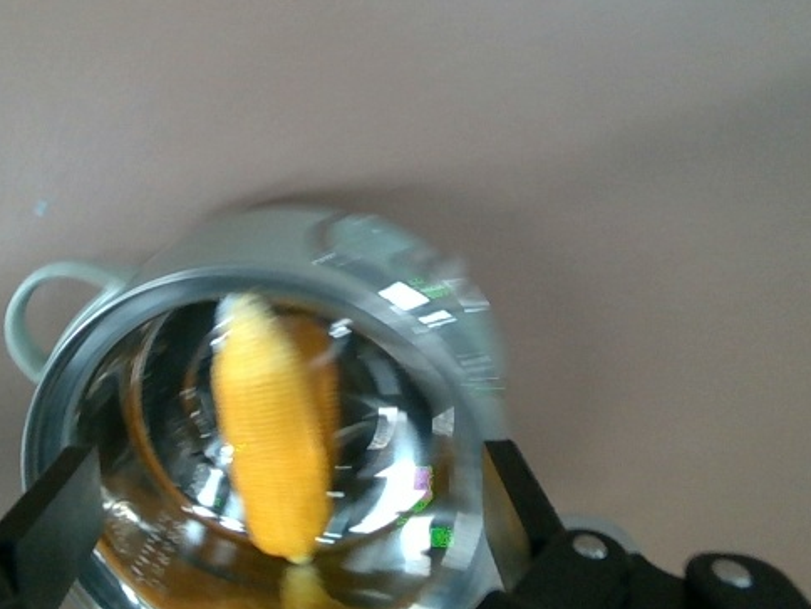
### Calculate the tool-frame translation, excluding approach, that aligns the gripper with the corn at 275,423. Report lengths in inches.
Go 0.7 inches to the left and 2.5 inches down.

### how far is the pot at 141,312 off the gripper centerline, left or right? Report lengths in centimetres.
7.9 centimetres to the left, roughly.

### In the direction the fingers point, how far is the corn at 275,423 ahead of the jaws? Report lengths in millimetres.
That'd be 153 millimetres.

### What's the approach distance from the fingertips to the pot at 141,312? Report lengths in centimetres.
13.8 centimetres or so.

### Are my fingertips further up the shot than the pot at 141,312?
No.

